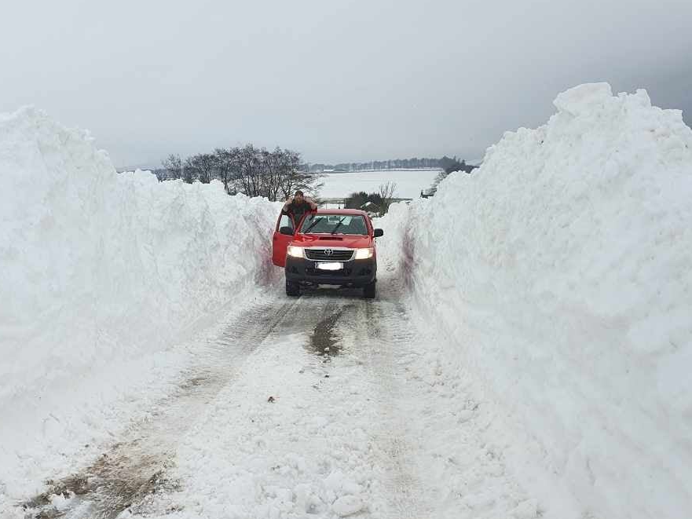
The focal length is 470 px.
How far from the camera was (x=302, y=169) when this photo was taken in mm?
63874

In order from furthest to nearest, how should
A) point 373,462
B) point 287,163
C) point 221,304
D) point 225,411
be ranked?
point 287,163
point 221,304
point 225,411
point 373,462

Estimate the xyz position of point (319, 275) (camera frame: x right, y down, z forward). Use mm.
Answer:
(-558, 329, 9821)

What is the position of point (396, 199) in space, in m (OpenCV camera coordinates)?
(7.37, -8.87, 69.38)

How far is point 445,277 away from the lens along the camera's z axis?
8.07 meters

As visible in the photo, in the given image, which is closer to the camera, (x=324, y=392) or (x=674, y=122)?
(x=674, y=122)

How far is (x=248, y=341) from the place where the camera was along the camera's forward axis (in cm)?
698

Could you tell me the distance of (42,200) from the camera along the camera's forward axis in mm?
5082

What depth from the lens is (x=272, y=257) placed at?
1269 cm

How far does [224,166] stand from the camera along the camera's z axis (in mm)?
59922

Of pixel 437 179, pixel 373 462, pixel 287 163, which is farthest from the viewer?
pixel 437 179

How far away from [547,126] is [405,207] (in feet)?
50.1

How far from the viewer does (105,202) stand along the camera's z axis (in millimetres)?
6484

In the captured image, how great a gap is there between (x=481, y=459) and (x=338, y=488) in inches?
45.7

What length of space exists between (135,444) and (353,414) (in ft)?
6.29

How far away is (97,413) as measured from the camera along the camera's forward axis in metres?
4.40

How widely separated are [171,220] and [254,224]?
5031 mm

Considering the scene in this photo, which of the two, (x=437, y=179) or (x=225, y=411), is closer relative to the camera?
(x=225, y=411)

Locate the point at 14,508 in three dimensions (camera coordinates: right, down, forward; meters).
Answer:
(-2.18, 1.64, 3.09)

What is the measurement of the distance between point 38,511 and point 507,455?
3.32 m

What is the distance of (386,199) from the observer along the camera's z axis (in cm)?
6570

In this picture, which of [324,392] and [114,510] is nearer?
[114,510]

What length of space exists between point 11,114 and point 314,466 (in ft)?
16.7
